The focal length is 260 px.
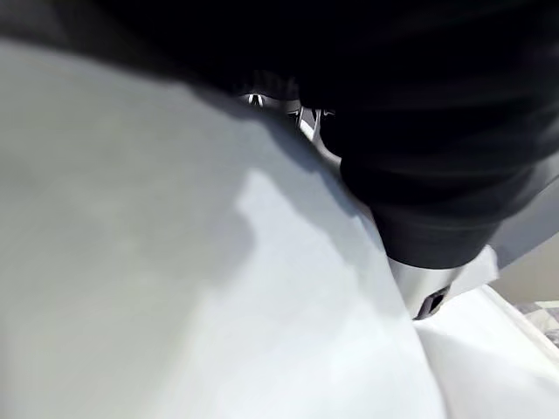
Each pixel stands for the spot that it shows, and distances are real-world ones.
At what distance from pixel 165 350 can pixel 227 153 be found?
0.147 ft

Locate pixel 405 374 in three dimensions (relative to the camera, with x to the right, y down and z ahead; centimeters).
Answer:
(3.1, 4.0, 6.8)

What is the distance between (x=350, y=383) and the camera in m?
0.061

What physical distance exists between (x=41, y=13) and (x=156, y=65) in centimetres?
2.4

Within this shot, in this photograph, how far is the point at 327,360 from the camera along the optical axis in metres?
0.061

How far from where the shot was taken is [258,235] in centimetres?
6.1

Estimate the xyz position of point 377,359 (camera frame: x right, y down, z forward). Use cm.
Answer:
(2.3, 3.5, 6.6)

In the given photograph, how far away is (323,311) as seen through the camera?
0.211ft

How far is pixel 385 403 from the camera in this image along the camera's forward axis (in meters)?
0.064

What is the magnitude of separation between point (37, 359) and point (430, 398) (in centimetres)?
9.2

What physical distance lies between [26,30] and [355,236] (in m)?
0.088

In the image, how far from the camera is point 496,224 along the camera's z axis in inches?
2.45

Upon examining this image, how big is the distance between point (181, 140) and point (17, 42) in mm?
37

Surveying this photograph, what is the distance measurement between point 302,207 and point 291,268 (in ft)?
0.054

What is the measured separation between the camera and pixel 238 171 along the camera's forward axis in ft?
0.213

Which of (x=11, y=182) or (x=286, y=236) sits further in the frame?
(x=286, y=236)

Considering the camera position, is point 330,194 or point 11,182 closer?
point 11,182

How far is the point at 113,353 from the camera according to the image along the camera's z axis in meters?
0.045

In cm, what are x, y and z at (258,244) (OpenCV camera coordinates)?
(-0.7, 0.6, 6.0)

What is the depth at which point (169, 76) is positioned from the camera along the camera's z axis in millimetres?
69
